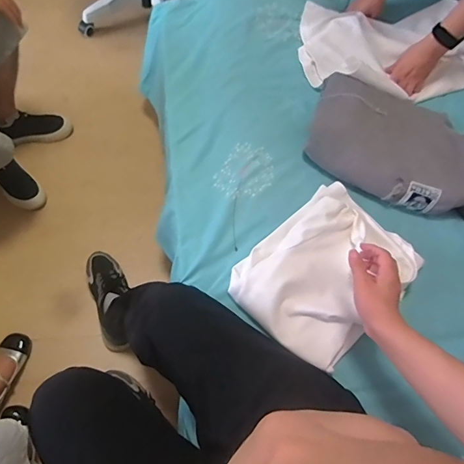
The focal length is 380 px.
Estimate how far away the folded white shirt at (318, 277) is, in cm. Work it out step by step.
Endpoints: (371, 216), (267, 333)
True size ~ 30.4 cm
Apparent size = sqrt((371 - 267)**2 + (333 - 216)**2) = 157 px
Depth = focal length * true size / apparent size = 380 * 30.4 / 157 = 73.6 cm
